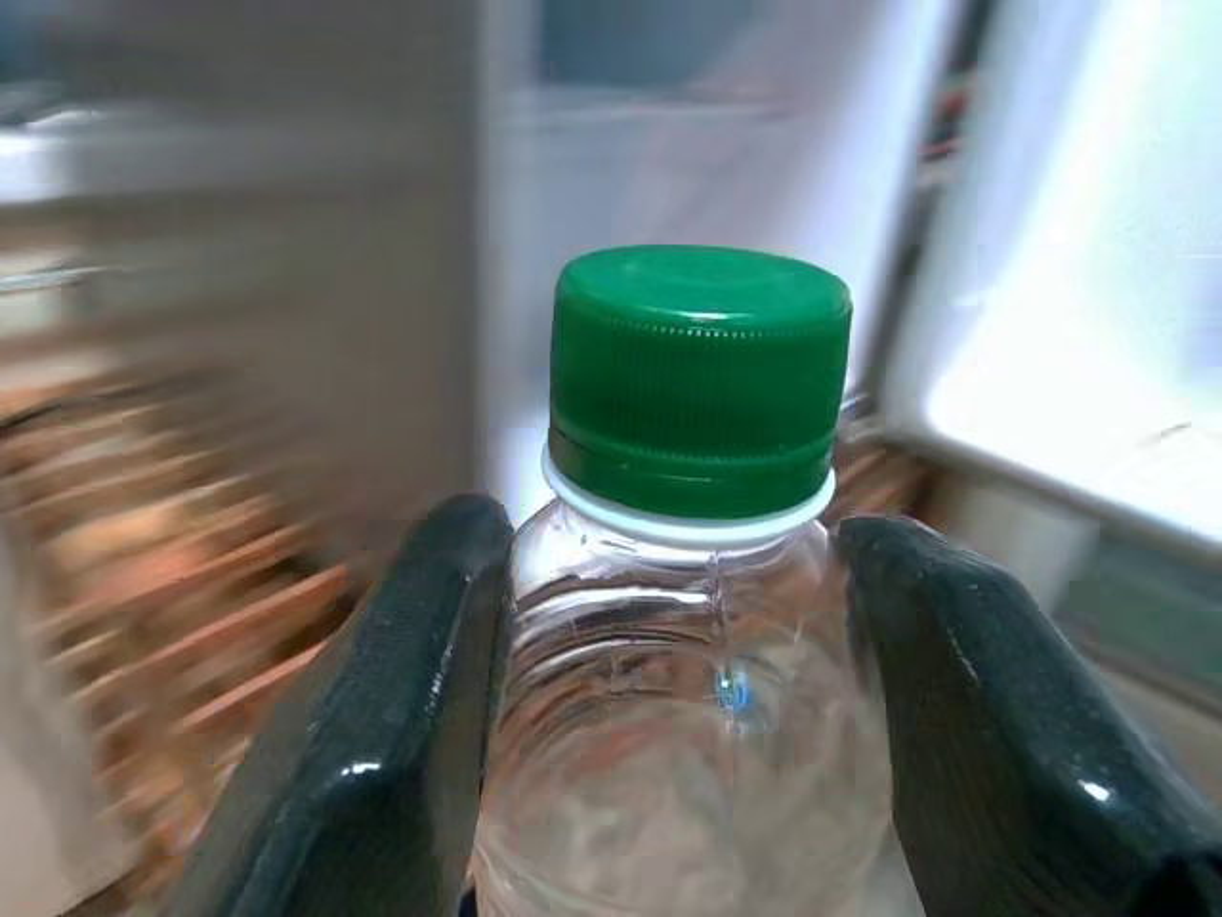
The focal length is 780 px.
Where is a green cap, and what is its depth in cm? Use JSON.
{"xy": [701, 358], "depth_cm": 6.8}
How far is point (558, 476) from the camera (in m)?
0.084
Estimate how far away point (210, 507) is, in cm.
43.6
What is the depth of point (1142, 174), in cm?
43.3
